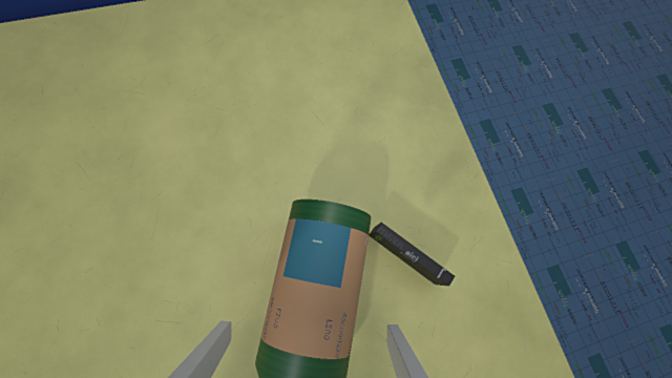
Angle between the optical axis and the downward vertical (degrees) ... 16 degrees
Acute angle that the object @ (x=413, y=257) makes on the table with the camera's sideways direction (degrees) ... 36 degrees
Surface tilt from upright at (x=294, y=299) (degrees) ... 65 degrees
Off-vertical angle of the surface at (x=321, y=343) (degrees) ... 74 degrees
